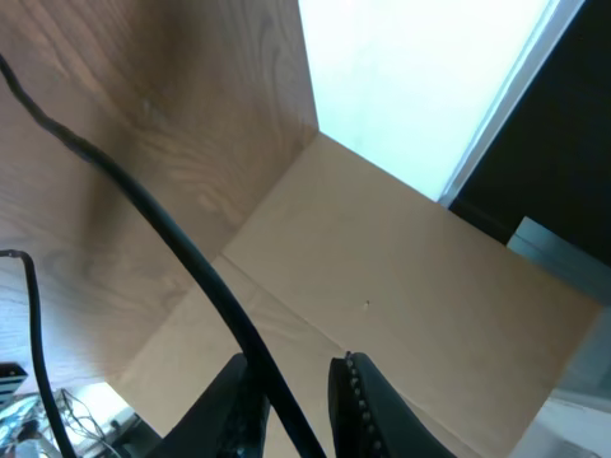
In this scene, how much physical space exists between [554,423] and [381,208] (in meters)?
2.360

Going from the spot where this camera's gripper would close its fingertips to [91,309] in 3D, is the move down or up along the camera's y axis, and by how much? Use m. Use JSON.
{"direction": "down", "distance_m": 0.107}

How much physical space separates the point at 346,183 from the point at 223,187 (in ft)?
1.098

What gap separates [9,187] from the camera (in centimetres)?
44.5

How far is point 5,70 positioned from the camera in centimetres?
37.3

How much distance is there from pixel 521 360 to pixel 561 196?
38.2 cm

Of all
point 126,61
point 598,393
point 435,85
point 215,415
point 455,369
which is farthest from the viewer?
point 598,393

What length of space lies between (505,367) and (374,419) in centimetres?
95.4

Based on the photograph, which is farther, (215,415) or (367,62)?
(367,62)

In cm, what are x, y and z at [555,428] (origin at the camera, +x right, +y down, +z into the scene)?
(159.6, 127.1, 262.8)

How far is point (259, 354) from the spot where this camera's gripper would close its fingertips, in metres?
0.020

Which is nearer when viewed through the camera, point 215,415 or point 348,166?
point 215,415

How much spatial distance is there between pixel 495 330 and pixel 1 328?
90.8 cm

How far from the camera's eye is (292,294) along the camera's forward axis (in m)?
0.975

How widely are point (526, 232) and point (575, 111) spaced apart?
1.059ft

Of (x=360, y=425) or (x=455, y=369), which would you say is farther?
(x=455, y=369)

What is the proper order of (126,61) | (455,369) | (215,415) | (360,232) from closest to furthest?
1. (215,415)
2. (126,61)
3. (455,369)
4. (360,232)

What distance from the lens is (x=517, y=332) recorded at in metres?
0.896

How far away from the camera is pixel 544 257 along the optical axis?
941 mm

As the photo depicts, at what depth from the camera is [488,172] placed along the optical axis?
97.9 cm

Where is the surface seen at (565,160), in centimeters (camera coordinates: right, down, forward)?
(60.6, -15.9, 96.2)

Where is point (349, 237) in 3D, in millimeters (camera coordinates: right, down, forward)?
(105, 20, 996)

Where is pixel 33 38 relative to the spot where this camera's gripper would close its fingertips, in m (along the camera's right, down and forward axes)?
(-0.250, -0.210, 0.282)

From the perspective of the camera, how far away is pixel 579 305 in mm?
893

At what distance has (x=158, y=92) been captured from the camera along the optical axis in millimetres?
543

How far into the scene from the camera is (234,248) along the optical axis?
1018mm

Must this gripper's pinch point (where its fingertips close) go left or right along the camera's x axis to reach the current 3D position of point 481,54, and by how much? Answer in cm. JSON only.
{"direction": "right", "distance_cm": 23.0}
